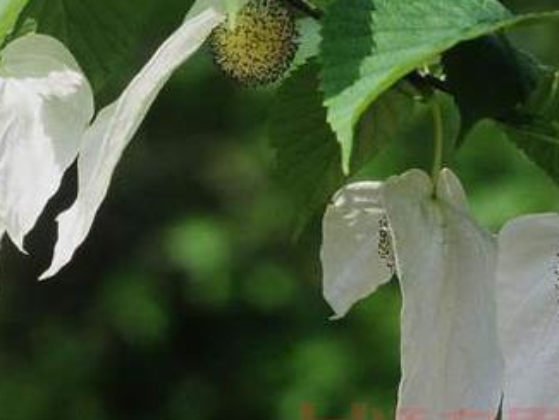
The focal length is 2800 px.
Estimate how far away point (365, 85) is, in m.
0.591
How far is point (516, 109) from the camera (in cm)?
67.2
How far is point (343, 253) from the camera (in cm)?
69.6
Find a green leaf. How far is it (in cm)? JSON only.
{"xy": [320, 143], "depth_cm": 69.9}
